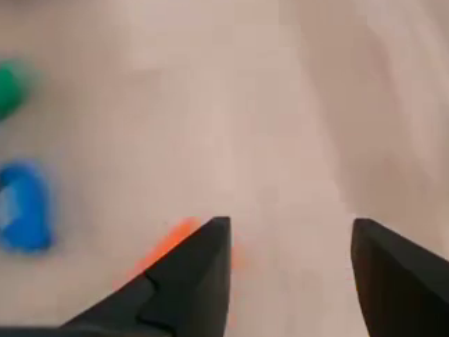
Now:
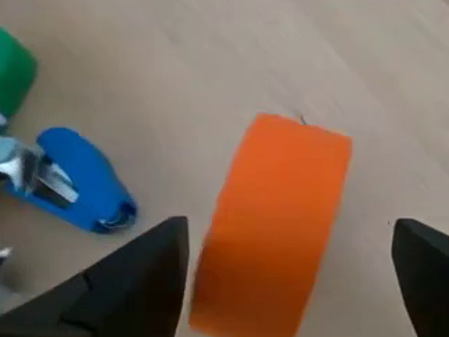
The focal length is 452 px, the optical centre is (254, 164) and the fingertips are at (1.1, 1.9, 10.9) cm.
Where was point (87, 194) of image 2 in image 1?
[19, 225]
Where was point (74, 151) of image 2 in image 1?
[22, 186]
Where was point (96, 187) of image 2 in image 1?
[28, 222]
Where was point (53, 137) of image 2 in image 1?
[13, 171]
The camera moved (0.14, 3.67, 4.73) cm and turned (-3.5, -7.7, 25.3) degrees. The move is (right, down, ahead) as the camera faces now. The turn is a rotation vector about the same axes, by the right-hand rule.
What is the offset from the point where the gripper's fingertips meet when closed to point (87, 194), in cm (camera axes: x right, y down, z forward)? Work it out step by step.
Same point in image 1: (19, 225)
Lens distortion: small
With the camera's turn undone = (19, 225) rotated by (3.5, 7.7, -25.3) degrees = (131, 271)
Parallax in y = 271 - 194 = 77 px
Pixels from centre = 271 - 164 = 107 px
Depth = (focal length · move down - pixels from centre · move ahead) / parallax = (452 · 3.67 - 107 · 4.73) / 77 = (1658.84 - 506.11) / 77 = 1152.73 / 77 = 15.0 cm
Right of the camera = (x - centre x) · depth / focal length = (87 - 254) · 15.0 / 452 = -5.5 cm
Down from the camera = (y - centre y) · depth / focal length = (194 - 164) · 15.0 / 452 = 1.0 cm
From the fingertips = (right, down, depth) - fingertips = (-5.5, 1.0, 15.0) - (1.1, 1.9, 10.9) = (-6.6, -0.9, 4.1) cm
Is that point where the fingertips would close? no
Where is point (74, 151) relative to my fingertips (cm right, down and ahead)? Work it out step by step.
Same point in image 1: (22, 186)
Lens distortion: small
With the camera's turn undone = (22, 186) rotated by (3.5, 7.7, -25.3) degrees = (117, 237)
Parallax in y = 237 - 151 = 86 px
Pixels from centre = 237 - 164 = 73 px
Depth = (focal length · move down - pixels from centre · move ahead) / parallax = (452 · 3.67 - 73 · 4.73) / 86 = (1658.84 - 345.29) / 86 = 1313.55 / 86 = 15.3 cm
Right of the camera = (x - centre x) · depth / focal length = (74 - 254) · 15.3 / 452 = -6.1 cm
Down from the camera = (y - centre y) · depth / focal length = (151 - 164) · 15.3 / 452 = -0.4 cm
From the fingertips = (right, down, depth) - fingertips = (-6.1, -0.4, 15.3) - (1.1, 1.9, 10.9) = (-7.2, -2.3, 4.4) cm
Is that point where the fingertips would close? no
